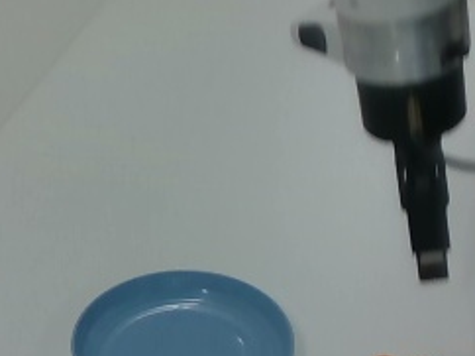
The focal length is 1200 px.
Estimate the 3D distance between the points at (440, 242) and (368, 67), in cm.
13.9
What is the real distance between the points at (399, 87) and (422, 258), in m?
0.136
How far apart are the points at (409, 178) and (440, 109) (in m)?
0.053
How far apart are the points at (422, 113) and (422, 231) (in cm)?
8.9
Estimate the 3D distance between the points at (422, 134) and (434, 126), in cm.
1.0
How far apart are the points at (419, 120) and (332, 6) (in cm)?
10.1
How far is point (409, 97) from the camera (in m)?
0.840
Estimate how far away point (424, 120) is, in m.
0.845
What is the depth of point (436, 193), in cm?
84.1
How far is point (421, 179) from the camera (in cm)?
84.0
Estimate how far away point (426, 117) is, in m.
0.843
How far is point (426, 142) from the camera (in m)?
0.854
